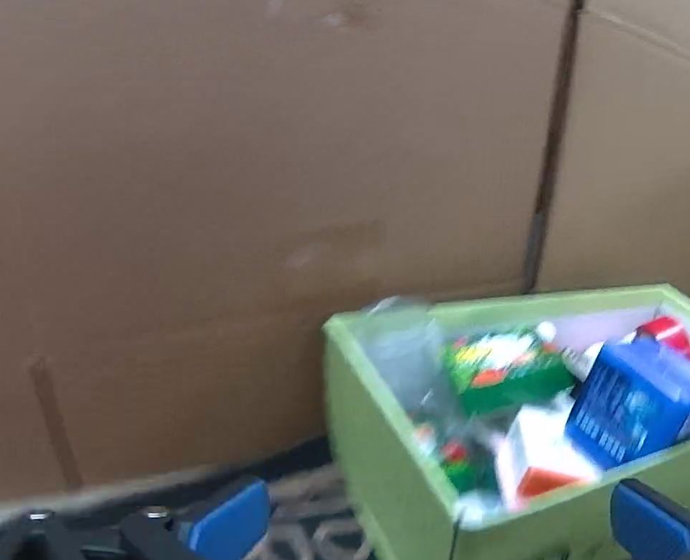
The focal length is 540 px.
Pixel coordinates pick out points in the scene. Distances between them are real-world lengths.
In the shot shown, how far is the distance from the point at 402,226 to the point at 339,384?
0.111 m

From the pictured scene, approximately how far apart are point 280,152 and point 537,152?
0.612 ft

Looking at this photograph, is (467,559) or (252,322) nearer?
(467,559)

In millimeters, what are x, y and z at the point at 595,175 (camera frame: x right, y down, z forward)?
(195, -89, 390)

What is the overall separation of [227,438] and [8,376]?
0.151 metres

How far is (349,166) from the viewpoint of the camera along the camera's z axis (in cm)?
31.7

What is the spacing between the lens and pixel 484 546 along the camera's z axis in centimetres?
17.5

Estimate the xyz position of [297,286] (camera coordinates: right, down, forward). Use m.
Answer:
(-0.029, 0.004, 0.329)

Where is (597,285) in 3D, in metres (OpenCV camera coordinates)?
(0.219, 0.001, 0.432)

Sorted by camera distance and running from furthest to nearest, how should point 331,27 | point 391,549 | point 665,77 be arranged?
point 665,77 → point 331,27 → point 391,549

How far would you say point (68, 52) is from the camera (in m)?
0.232

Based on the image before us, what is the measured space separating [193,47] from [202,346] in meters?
0.171

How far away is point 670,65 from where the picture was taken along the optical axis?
0.379 m

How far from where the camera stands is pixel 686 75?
39.0 centimetres

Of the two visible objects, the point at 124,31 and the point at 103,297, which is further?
the point at 103,297

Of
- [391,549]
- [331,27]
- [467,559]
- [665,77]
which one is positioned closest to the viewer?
[467,559]

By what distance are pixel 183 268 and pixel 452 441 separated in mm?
180

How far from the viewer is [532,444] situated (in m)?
0.249

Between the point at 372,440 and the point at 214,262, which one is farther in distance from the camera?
the point at 214,262

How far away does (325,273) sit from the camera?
33.4cm

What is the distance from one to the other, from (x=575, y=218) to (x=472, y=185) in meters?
0.106

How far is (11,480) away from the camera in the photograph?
0.284 meters

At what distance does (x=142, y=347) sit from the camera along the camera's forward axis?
0.987ft
